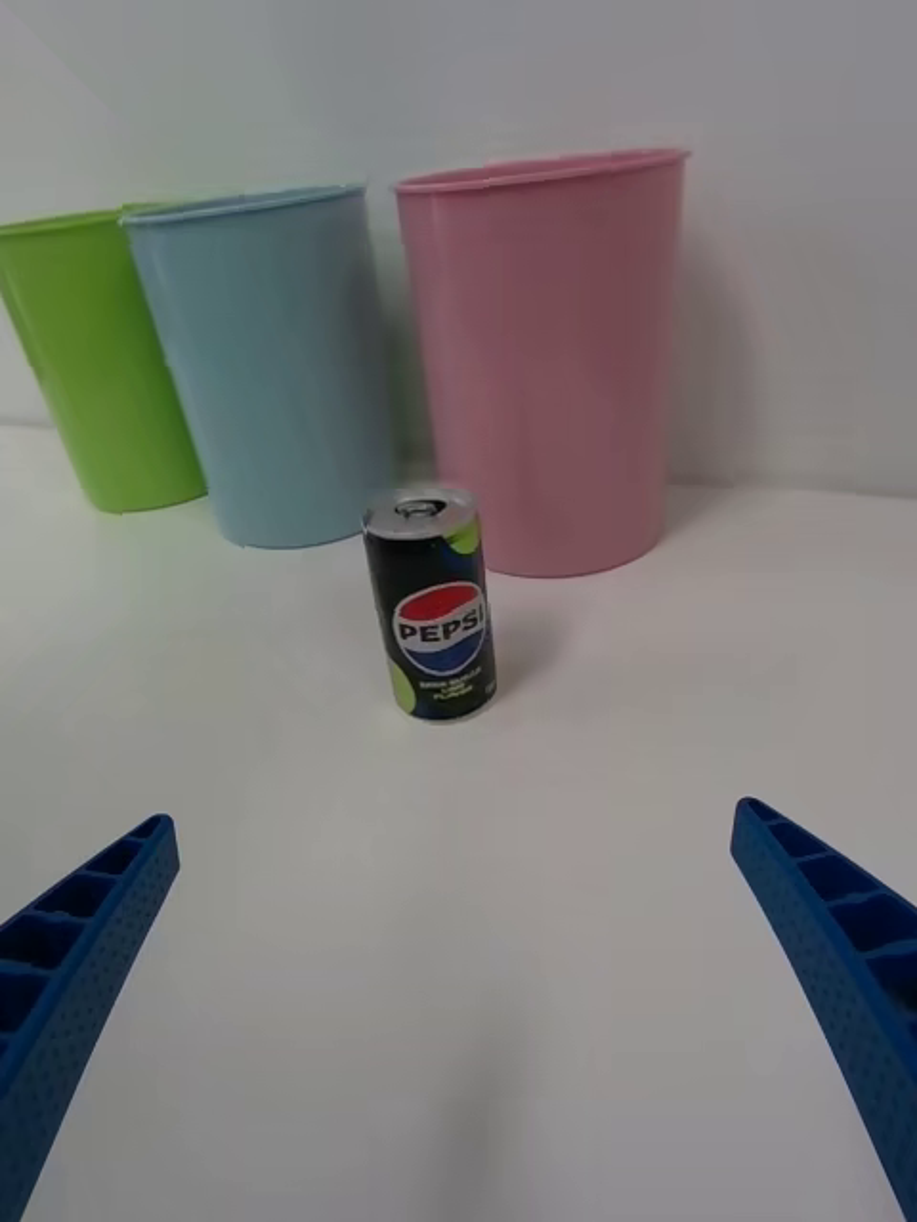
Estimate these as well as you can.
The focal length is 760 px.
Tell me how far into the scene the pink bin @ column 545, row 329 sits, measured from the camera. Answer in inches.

15.3 inches

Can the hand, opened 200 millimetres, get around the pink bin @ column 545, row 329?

Yes

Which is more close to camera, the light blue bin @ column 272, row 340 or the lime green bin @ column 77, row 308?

The light blue bin

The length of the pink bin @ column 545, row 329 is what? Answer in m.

0.265 metres

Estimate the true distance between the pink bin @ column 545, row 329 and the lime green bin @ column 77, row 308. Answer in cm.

37.2 centimetres

